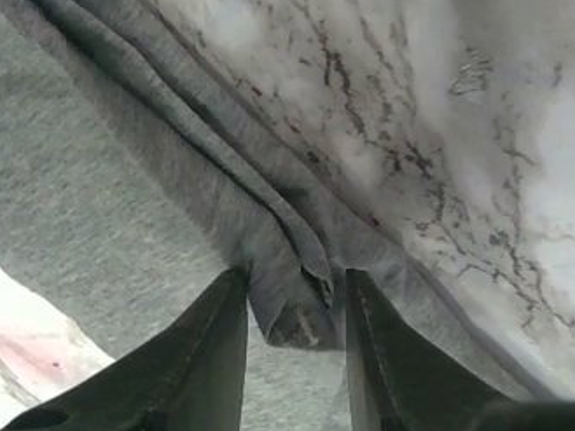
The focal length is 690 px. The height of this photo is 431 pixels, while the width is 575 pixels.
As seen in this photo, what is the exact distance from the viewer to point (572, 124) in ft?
0.415

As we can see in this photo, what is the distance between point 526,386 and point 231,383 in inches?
3.88

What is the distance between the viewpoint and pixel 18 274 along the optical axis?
0.556 feet

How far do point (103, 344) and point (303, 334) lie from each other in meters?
0.055

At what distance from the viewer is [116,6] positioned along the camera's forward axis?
0.434 ft

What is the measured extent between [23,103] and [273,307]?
0.228 feet

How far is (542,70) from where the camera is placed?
12.1cm

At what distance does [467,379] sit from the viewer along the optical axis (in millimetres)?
84

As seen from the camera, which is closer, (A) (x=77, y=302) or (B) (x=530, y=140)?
(B) (x=530, y=140)

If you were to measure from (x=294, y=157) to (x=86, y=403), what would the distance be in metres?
0.081

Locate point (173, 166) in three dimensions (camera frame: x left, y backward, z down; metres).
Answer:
(0.024, -0.146, -0.010)

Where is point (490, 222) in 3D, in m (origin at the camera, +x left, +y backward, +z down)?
(-0.045, -0.149, 0.001)

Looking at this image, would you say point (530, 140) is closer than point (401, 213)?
Yes

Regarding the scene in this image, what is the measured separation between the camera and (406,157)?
0.143 meters

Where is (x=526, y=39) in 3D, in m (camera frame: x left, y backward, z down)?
(-0.042, -0.117, -0.031)

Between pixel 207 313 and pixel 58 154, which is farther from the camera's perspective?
pixel 58 154

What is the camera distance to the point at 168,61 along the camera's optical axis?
5.43 inches

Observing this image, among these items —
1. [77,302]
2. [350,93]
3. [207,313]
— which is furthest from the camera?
[77,302]

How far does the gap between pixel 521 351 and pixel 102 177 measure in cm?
11.3

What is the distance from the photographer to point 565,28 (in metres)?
0.114

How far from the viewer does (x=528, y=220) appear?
0.146 m

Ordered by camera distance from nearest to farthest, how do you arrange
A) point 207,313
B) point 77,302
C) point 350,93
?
point 207,313, point 350,93, point 77,302
